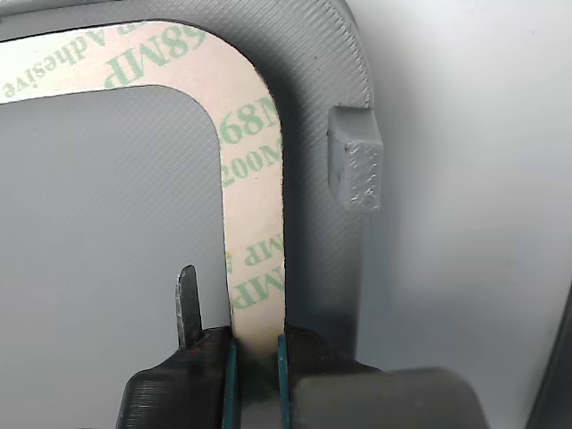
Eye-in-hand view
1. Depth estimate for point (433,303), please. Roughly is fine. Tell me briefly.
Around 19 cm.
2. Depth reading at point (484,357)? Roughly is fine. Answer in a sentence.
That's 20 cm.
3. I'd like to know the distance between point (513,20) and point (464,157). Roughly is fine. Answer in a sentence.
I get 4 cm.
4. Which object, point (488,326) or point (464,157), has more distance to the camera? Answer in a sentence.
The more distant is point (488,326).
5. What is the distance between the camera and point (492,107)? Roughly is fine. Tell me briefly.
Maybe 16 cm.
